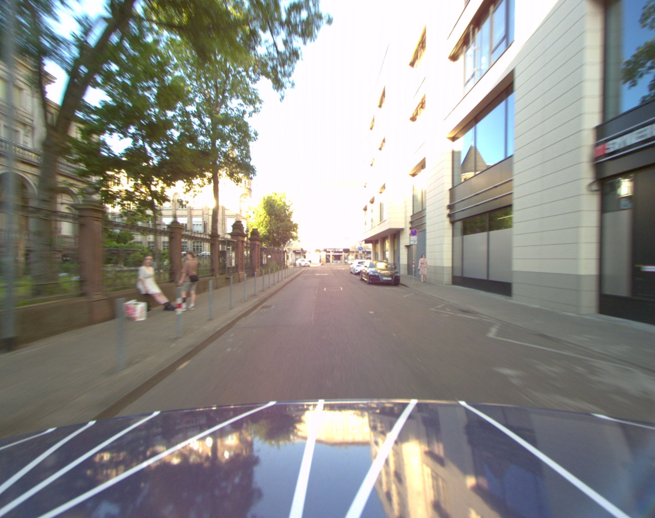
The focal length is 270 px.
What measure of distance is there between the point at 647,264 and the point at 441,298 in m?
6.04

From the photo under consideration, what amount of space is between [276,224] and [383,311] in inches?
913

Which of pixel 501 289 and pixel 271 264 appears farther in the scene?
pixel 271 264

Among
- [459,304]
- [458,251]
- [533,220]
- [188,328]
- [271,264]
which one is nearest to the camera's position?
[188,328]

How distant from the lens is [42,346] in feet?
14.4

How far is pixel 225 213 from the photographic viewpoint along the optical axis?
6077 cm

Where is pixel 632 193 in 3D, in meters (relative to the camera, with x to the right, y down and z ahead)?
(7.09, -1.53, 6.58)

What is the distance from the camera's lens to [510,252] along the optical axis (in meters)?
10.9

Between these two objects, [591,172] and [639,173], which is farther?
[591,172]

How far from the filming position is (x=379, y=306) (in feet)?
31.7

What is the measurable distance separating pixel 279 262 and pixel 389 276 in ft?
58.3

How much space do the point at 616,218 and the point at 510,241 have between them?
393 centimetres

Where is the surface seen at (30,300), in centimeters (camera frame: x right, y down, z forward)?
(-599, 84, 536)

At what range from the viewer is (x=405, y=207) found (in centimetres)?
2265

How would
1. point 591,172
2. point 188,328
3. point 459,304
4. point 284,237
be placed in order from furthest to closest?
point 284,237 → point 459,304 → point 591,172 → point 188,328

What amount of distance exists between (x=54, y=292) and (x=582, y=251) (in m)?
12.0

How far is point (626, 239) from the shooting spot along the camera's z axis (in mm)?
6861

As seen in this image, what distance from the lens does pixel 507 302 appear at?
1033 cm

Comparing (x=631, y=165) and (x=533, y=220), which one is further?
(x=533, y=220)

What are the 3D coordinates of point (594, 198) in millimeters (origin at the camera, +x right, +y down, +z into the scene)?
(6961, -1563, 7350)

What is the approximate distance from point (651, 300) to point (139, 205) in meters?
14.9

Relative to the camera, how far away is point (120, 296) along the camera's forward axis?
23.2 ft

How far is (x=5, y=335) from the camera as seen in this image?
3814 millimetres
